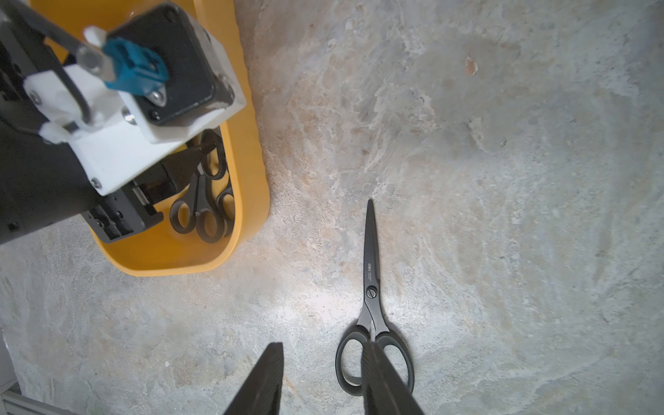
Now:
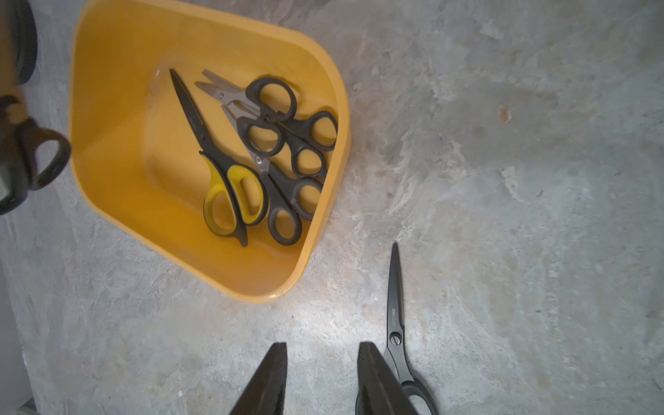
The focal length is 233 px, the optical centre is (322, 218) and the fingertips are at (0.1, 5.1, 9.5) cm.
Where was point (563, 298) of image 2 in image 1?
[524, 244]
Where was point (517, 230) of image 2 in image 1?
[483, 181]
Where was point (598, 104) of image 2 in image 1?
[557, 52]
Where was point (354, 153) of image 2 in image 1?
[330, 111]
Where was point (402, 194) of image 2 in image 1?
[377, 150]
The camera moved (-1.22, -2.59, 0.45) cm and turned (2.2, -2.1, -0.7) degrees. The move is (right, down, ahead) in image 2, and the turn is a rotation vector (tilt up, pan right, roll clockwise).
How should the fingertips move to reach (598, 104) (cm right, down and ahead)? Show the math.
Same point in image 1: (557, 52)
Lens distortion: small, but non-square pixels can throw off triangulation
Depth by eye ≈ 14.2 cm
Right of the camera ≈ 16.8 cm
Down from the camera ≈ -6.5 cm
From the fingertips = (right, down, depth) − fingertips = (16.8, -6.5, 14.2) − (0.1, 5.1, 9.5) = (16.7, -11.6, 4.7) cm
Would closing now pinch that exact spot? no
